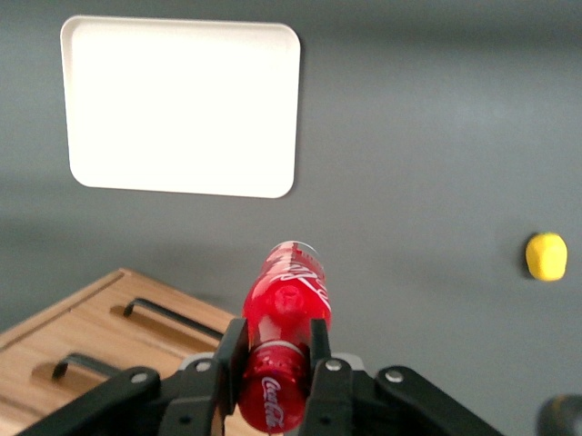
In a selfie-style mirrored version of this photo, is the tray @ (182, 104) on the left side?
no

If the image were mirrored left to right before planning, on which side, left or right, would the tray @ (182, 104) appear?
right

